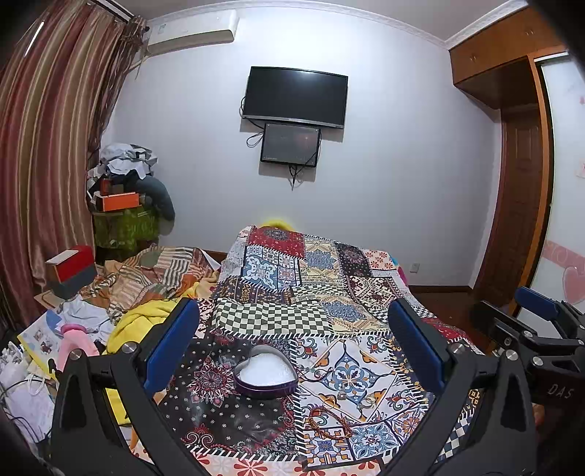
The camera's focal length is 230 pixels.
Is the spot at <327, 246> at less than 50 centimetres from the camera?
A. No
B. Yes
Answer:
A
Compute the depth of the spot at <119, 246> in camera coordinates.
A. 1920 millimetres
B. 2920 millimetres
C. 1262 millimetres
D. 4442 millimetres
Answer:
C
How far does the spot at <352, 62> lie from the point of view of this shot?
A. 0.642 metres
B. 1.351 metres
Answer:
B
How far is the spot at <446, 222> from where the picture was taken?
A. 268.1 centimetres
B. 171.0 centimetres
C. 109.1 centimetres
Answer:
B
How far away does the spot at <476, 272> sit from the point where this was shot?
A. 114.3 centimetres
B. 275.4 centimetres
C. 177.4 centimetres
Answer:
C
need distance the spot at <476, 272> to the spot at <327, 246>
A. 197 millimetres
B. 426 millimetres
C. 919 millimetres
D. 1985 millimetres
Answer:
D
